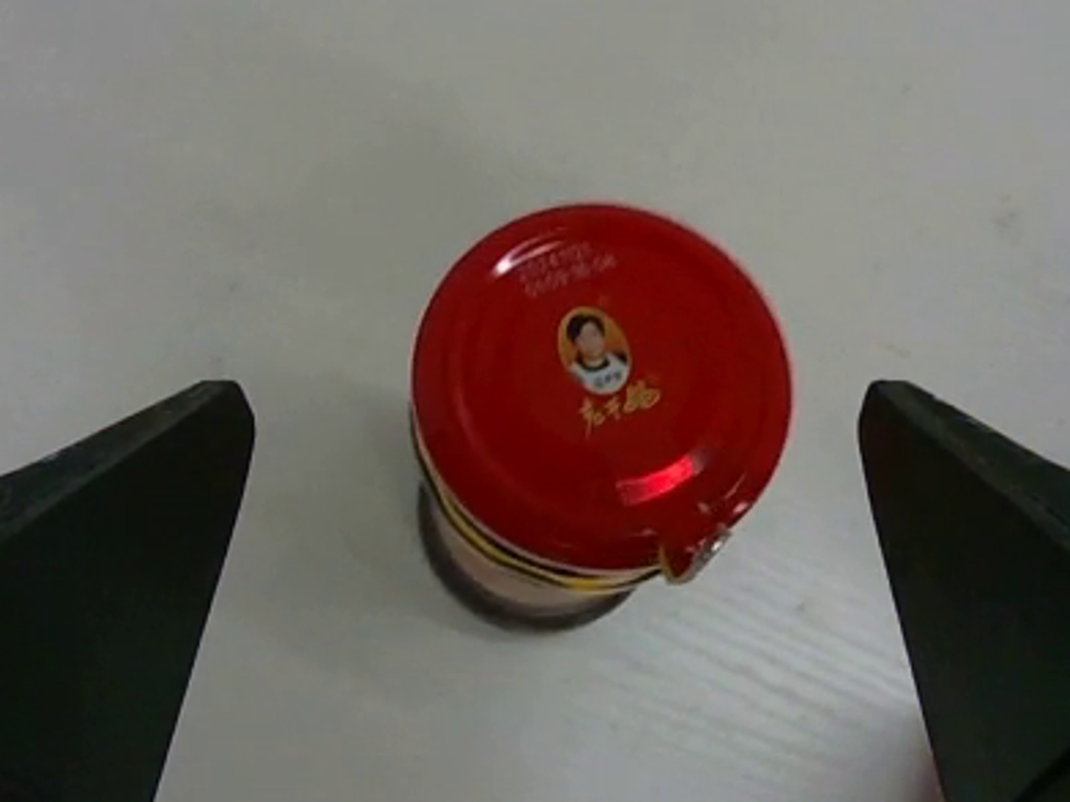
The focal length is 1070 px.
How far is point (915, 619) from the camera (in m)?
0.13
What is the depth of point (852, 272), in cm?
35.2
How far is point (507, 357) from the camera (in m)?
0.18
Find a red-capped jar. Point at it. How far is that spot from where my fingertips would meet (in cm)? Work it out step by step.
Where the fingertips would meet: at (550, 407), depth ≈ 14.9 cm
Red-capped jar: at (600, 390), depth ≈ 18.0 cm
Forward = object depth - fingertip depth = 18.0 - 14.9 = 3.1 cm
Right of the fingertips ≈ 0.8 cm
Down from the fingertips ≈ 0.0 cm
Distance = √(forward² + right² + down²) = √(3.1² + 0.8² + 0.0²) = 3.2 cm
